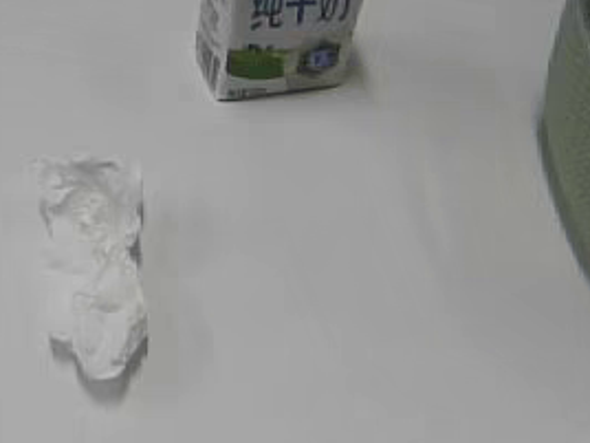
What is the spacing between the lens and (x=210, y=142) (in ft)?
1.60

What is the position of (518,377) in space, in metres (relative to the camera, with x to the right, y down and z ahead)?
(0.084, 0.060, 0.429)

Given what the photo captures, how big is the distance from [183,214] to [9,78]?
0.12 metres

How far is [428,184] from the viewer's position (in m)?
0.49

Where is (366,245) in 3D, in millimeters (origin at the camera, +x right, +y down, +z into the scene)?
(29, 10, 455)

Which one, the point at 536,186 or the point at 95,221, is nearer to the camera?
the point at 95,221

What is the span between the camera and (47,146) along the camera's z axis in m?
0.48

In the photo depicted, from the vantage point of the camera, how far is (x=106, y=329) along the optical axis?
0.40 metres

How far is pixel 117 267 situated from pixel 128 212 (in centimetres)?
2.9

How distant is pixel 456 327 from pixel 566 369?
0.147 feet

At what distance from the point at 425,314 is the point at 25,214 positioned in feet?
0.55

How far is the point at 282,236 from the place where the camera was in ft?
1.48

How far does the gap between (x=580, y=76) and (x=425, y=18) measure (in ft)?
0.39

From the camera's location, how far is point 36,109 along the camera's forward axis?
0.49m

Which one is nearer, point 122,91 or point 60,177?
point 60,177

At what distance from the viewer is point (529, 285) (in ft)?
1.51

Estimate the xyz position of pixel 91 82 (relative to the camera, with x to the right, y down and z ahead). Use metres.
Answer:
(-0.096, -0.066, 0.511)

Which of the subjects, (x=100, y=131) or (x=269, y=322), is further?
(x=100, y=131)

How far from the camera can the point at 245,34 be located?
49.5cm

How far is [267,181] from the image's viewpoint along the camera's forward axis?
18.63 inches

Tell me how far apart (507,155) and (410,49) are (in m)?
0.09
